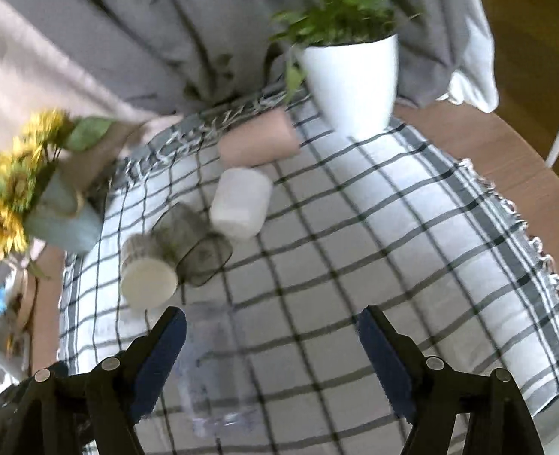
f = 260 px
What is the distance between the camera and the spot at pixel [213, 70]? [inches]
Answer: ~16.0 inches.
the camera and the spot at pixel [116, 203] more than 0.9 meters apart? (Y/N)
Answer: N.
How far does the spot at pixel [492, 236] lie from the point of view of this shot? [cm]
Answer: ~22.6 centimeters.
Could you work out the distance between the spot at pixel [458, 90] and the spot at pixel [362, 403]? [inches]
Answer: ~19.5 inches.
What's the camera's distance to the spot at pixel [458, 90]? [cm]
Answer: ~34.2 centimeters.
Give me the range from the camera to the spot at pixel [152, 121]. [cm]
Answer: ~48.7 centimeters.
